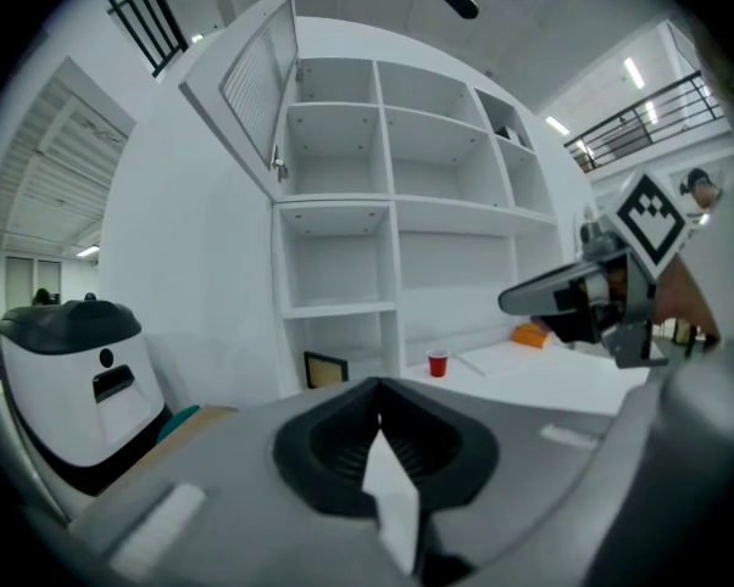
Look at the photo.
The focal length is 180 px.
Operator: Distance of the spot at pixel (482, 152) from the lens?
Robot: Close to 51 cm.
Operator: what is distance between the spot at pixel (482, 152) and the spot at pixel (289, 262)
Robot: roughly 76 cm
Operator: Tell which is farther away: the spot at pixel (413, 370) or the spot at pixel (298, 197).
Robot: The spot at pixel (413, 370) sits farther back.
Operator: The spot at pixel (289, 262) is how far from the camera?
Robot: Somewhere near 46 cm.
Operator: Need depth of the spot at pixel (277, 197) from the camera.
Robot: Estimated at 36 cm.
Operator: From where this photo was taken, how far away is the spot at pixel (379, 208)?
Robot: The depth is 42 cm.
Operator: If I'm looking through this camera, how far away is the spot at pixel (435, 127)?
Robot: 46 cm from the camera.
